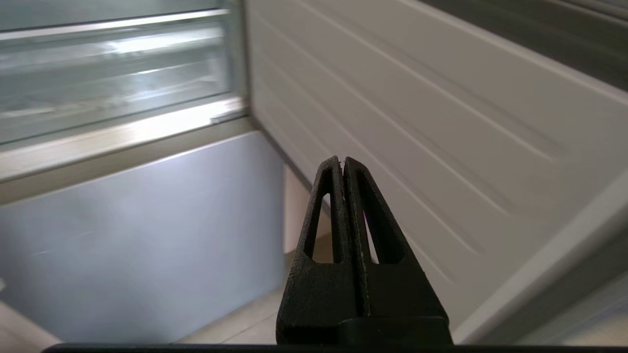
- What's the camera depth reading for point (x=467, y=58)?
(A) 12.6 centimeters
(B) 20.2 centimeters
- B
